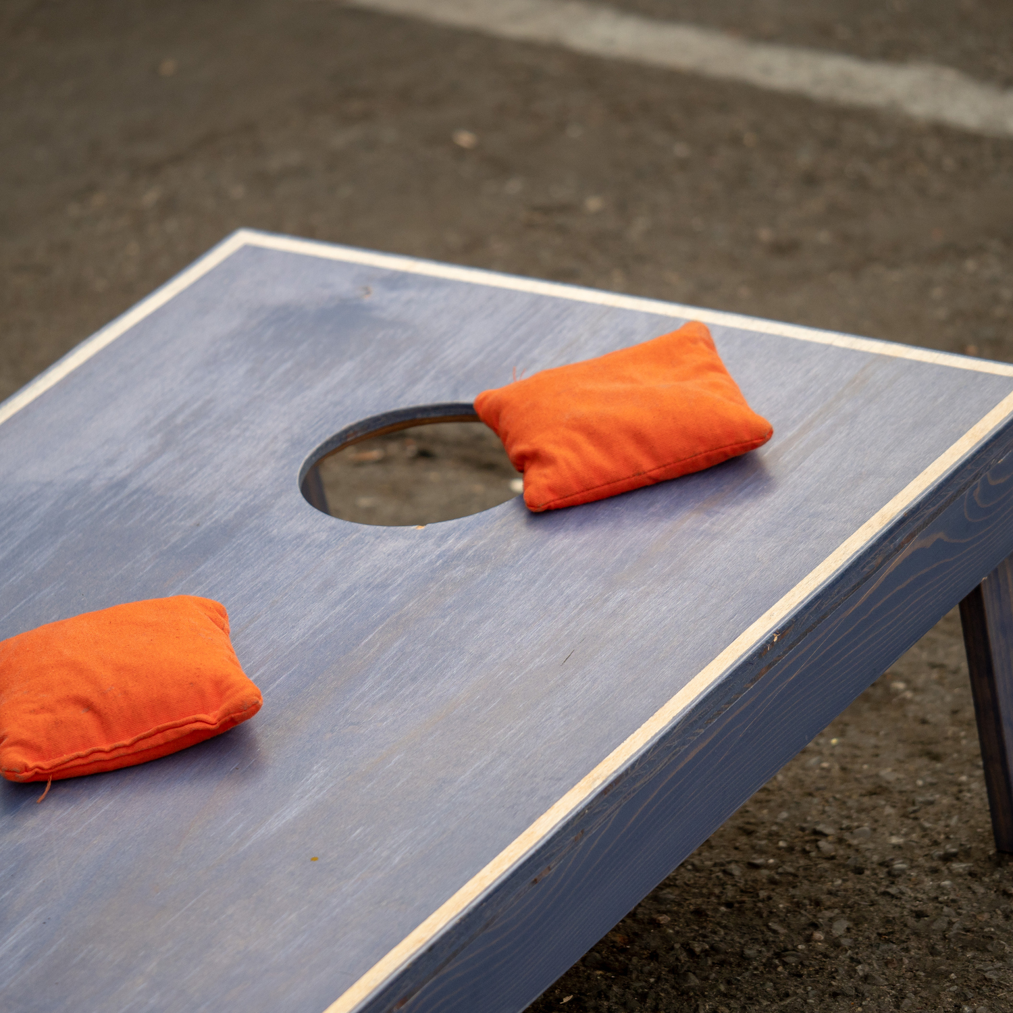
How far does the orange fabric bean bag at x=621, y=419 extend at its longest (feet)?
0.4 ft
